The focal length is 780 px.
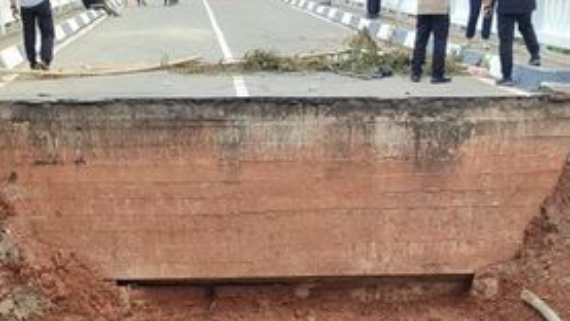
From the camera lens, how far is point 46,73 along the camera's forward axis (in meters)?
8.57

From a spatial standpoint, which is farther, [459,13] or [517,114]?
[459,13]

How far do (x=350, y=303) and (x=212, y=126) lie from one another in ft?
7.13

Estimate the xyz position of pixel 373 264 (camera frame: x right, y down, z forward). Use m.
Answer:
(0.80, 0.96, 7.27)

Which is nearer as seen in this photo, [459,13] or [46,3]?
[46,3]

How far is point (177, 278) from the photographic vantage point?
7.11 meters

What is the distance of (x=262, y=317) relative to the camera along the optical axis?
732 centimetres

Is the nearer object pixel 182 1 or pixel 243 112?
pixel 243 112

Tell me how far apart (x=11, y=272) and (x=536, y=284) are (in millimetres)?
4726

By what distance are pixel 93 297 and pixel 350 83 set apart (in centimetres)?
347

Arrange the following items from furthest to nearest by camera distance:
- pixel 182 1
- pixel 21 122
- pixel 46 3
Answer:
pixel 182 1
pixel 46 3
pixel 21 122

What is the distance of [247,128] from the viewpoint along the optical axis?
6.85 meters

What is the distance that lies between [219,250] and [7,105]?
2.26 metres

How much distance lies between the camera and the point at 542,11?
10.6m

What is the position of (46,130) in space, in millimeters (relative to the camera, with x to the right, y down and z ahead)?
(-2065, -260, 6621)

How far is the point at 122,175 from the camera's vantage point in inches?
268

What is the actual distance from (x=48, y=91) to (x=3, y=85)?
1.71ft

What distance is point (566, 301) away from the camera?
7250mm

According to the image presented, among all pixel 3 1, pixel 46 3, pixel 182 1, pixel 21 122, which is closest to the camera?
pixel 21 122

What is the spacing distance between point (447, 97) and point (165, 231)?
275 centimetres

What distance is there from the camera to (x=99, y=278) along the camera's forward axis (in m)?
6.97

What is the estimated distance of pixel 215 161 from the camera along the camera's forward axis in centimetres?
689

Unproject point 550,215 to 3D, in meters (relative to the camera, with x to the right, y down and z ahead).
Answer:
(2.37, 0.50, 7.32)
